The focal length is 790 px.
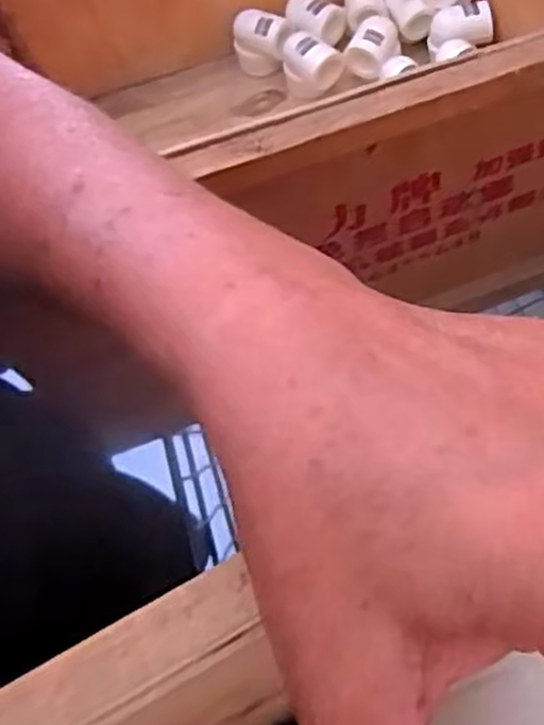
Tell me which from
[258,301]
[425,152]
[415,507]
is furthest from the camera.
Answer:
[425,152]

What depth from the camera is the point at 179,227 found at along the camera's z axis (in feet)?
0.646

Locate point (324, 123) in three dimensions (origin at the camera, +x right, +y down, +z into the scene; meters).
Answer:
(0.022, -0.106, 0.339)

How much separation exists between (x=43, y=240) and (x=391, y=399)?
120mm

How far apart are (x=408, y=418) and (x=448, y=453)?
0.011 metres

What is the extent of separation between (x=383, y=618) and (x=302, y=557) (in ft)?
0.058

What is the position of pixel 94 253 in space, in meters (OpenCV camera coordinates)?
(-0.045, -0.029, 0.209)

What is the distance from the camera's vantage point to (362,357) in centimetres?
16.2

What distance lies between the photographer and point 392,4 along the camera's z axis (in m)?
0.631

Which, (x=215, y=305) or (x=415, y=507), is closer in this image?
(x=415, y=507)

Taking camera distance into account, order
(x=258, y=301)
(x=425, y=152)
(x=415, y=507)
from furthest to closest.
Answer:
(x=425, y=152), (x=258, y=301), (x=415, y=507)

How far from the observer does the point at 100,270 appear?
0.208m

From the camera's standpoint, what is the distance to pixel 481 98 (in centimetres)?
34.6

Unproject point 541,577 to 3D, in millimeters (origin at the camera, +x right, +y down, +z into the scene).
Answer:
(44, 34, 132)

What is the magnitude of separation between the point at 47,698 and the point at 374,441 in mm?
85

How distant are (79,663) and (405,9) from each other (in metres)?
0.582

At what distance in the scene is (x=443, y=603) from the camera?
0.142 meters

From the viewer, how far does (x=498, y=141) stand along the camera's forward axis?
1.339ft

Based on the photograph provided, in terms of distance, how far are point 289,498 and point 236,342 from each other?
3.4 cm

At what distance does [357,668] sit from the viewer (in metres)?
0.150

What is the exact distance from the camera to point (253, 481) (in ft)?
0.530

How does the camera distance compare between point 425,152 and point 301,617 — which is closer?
point 301,617
